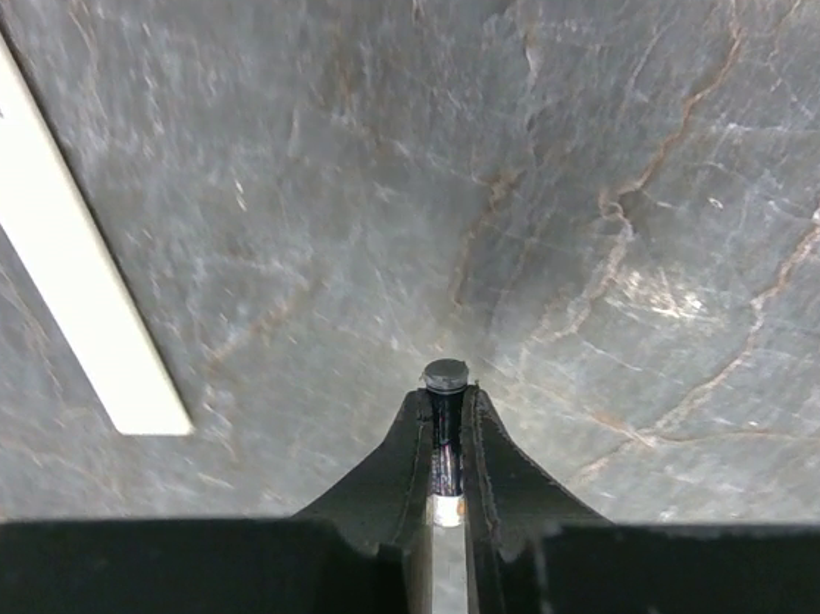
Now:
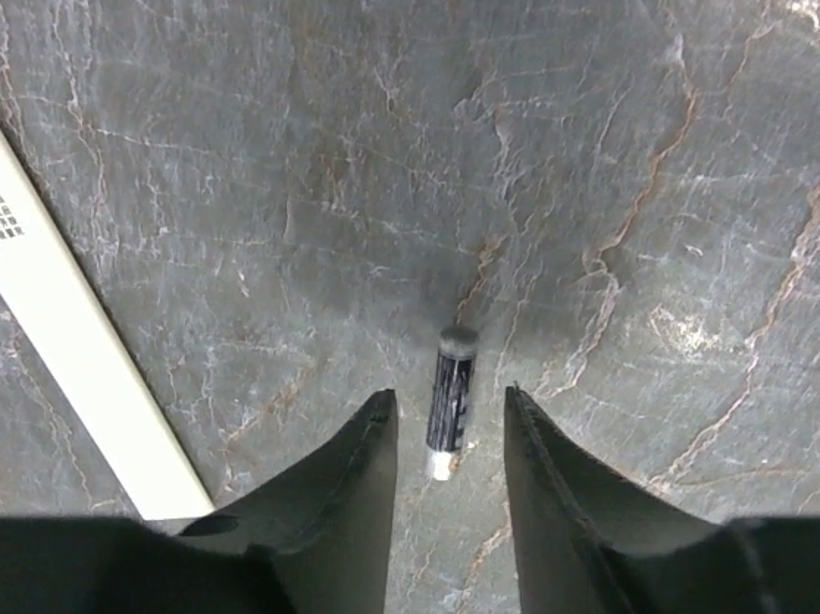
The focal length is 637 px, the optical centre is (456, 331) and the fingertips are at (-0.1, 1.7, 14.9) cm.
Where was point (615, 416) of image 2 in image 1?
[611, 366]
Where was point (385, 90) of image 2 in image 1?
out of view
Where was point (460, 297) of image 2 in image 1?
[468, 229]
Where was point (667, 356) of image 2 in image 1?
[672, 309]
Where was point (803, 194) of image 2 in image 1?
out of view
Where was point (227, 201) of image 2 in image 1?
[230, 104]
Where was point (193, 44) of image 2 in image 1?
out of view
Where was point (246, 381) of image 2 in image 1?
[234, 298]
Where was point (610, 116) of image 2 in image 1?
[648, 50]
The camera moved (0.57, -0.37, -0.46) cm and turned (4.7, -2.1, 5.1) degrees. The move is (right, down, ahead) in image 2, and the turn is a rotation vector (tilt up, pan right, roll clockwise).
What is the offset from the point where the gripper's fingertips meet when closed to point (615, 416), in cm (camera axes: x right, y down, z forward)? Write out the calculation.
In image 1: (611, 366)
Lens distortion: small
Corrected for the turn = (611, 366) rotated by (-4.7, 2.1, -5.1) degrees = (642, 404)
Parallax in x = 642 - 615 = 27 px
Pixels from centre = 642 - 456 = 186 px
Depth = (focal length · move right - pixels from centre · move ahead) / parallax = (637 · 0.57 - 186 · (-0.46)) / 27 = (363.09 - (-85.56)) / 27 = 448.65 / 27 = 16.6 cm
Right of the camera = (x - centre x) · depth / focal length = (615 - 456) · 16.6 / 637 = 4.1 cm
Down from the camera = (y - centre y) · depth / focal length = (416 - 331) · 16.6 / 637 = 2.2 cm
From the fingertips = (right, down, depth) - fingertips = (4.1, 2.2, 16.6) - (-0.1, 1.7, 14.9) = (4.2, 0.5, 1.7) cm
Between the fingers? maybe
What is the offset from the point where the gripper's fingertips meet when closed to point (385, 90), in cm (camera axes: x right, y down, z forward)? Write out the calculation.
In image 1: out of view, so can't triangulate
Depth ≈ 13.8 cm
Right of the camera = (x - centre x) · depth / focal length = (385 - 456) · 13.8 / 637 = -1.5 cm
Down from the camera = (y - centre y) · depth / focal length = (90 - 331) · 13.8 / 637 = -5.2 cm
From the fingertips = (right, down, depth) - fingertips = (-1.5, -5.2, 13.8) - (-0.1, 1.7, 14.9) = (-1.4, -6.9, -1.1) cm
Between the fingers? no
